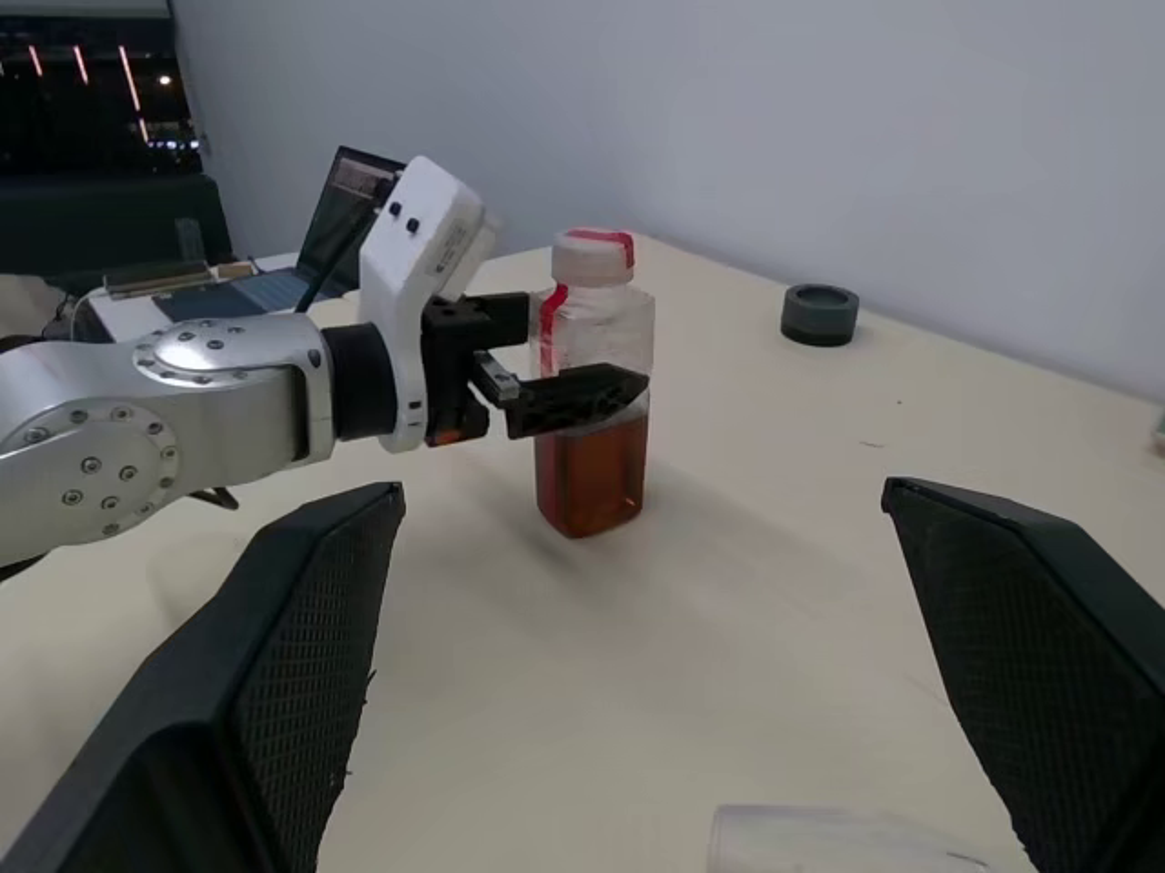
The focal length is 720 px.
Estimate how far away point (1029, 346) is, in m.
0.571
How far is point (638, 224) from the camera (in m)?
0.846
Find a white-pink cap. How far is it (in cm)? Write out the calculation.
Position in the image: (592, 259)
Opposite edges: (552, 257), (634, 257)
Apparent size = 634 - 552 = 82 px
Real size ≈ 3.6 cm
Distance from the camera = focal length × real size / apparent size = 720 × 3.6 / 82 = 31.6 cm
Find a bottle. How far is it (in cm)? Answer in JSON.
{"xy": [592, 319], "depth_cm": 31.1}
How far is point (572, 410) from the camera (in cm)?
31.0
